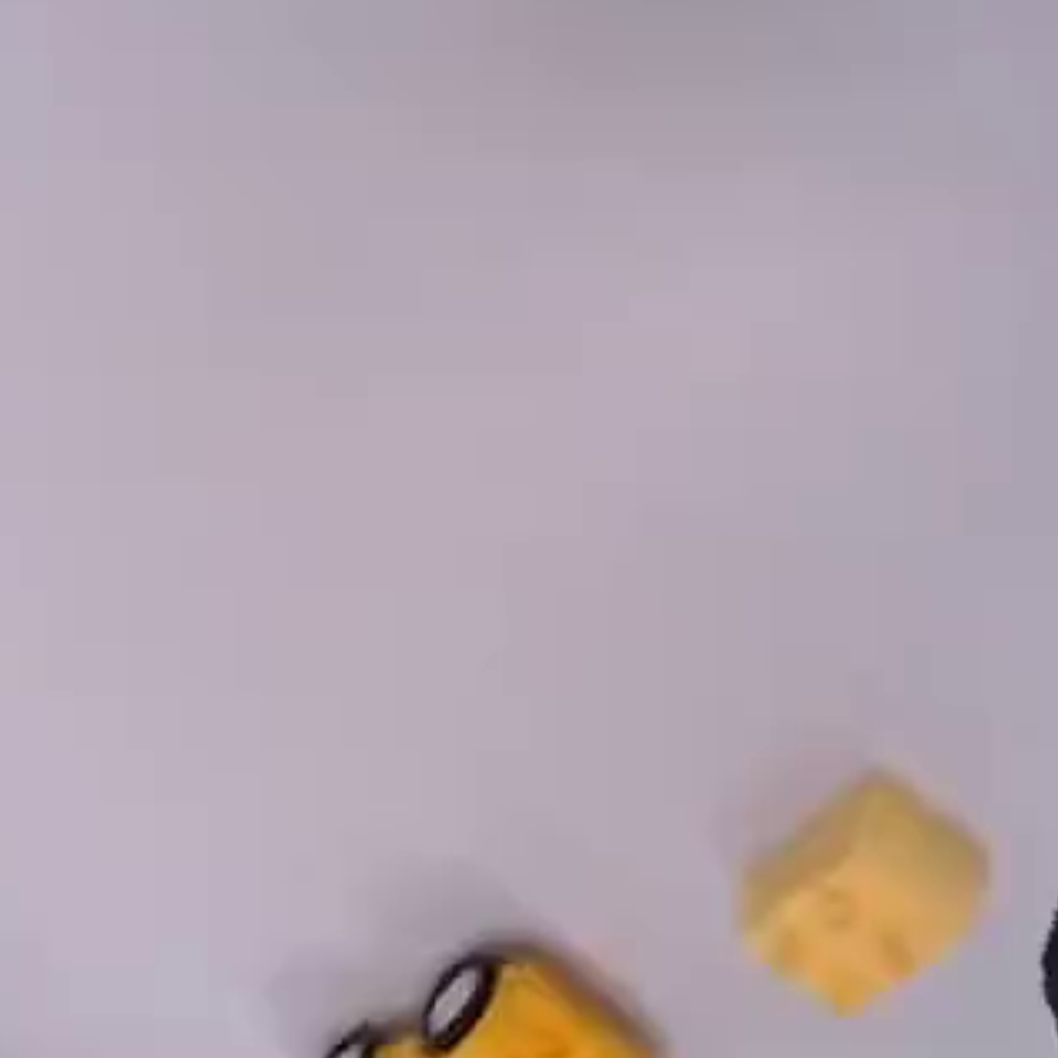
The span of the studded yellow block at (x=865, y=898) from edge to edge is 2.0in.
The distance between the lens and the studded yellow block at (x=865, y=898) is 11.2in.
